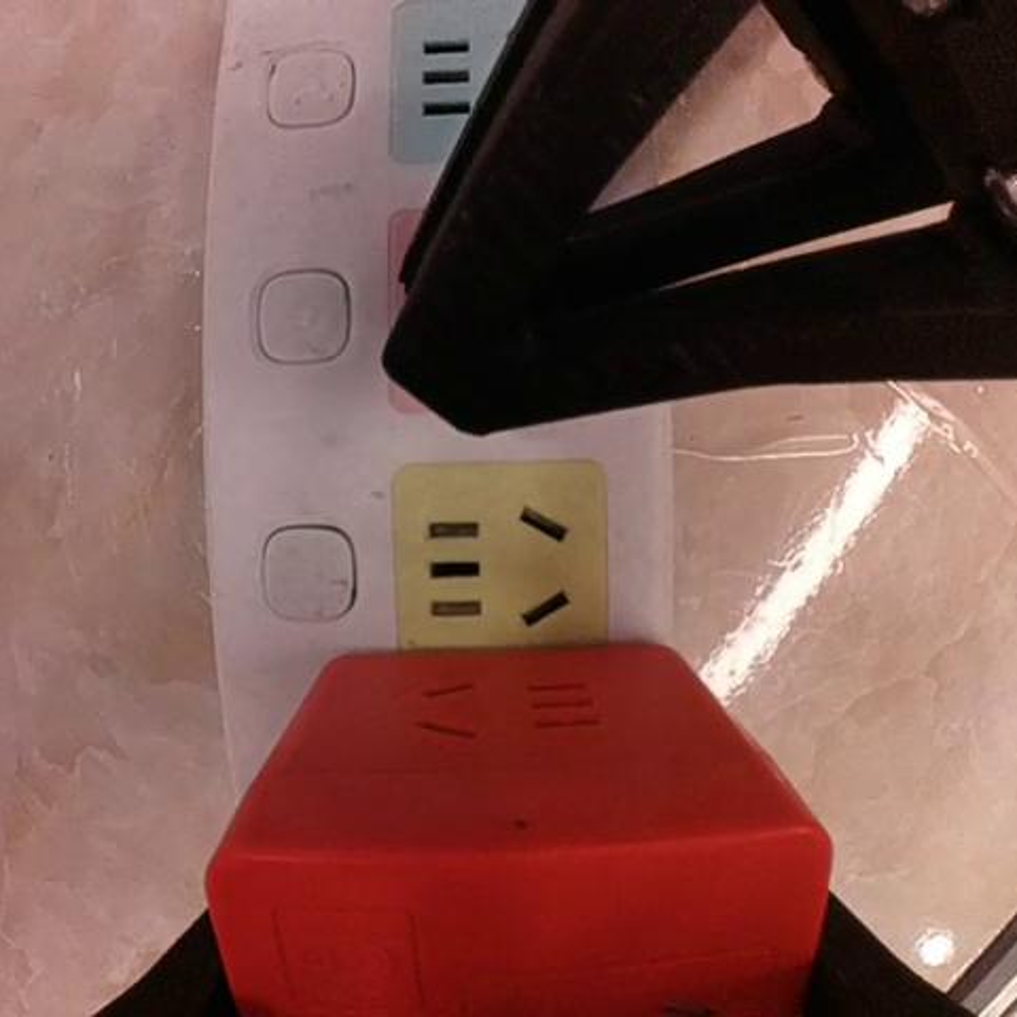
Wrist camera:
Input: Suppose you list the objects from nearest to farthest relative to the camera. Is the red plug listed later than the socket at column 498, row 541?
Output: no
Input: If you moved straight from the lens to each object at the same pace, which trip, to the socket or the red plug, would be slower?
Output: the socket
